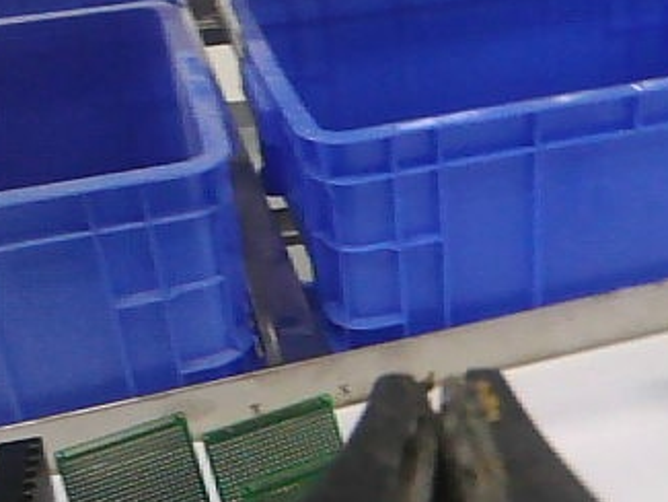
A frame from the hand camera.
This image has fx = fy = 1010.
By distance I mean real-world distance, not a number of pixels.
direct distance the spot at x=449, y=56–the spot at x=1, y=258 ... 46.8 centimeters
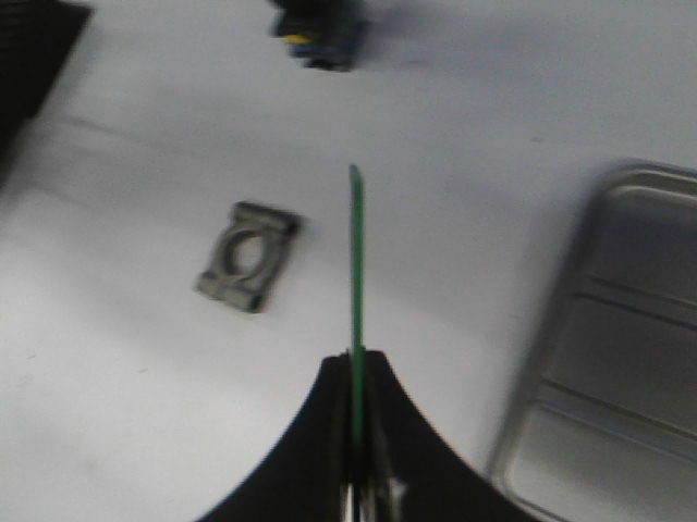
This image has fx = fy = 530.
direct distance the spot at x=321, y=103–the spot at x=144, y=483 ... 22.1 centimeters
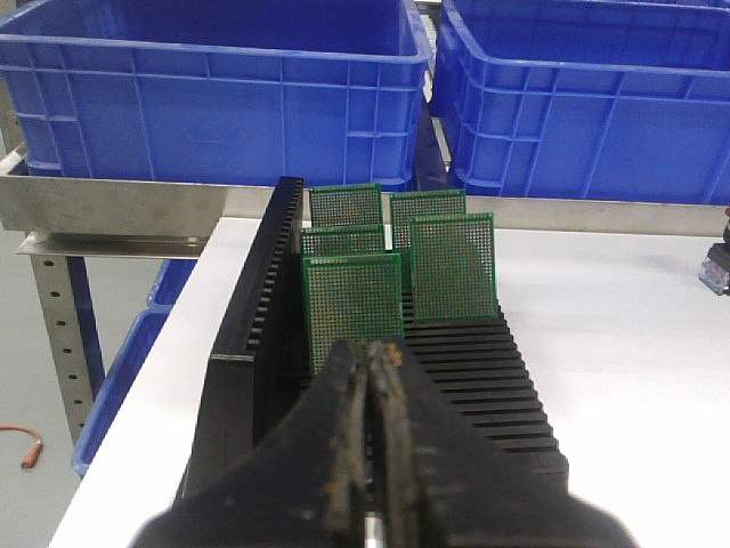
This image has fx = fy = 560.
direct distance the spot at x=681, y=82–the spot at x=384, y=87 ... 29.0 centimeters
